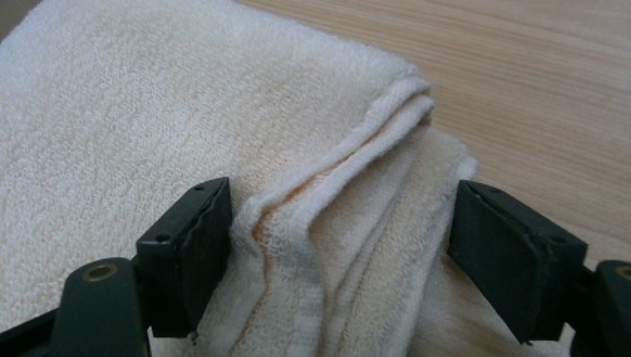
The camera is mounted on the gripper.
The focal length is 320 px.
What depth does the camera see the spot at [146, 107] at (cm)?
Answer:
8.7
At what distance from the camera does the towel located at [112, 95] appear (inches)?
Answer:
3.6
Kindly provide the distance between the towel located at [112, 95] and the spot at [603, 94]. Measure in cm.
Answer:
17.2
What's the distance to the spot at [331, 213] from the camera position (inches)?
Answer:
3.0
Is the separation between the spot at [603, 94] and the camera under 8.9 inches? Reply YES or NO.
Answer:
YES
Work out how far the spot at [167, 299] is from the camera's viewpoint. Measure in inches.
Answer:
2.4
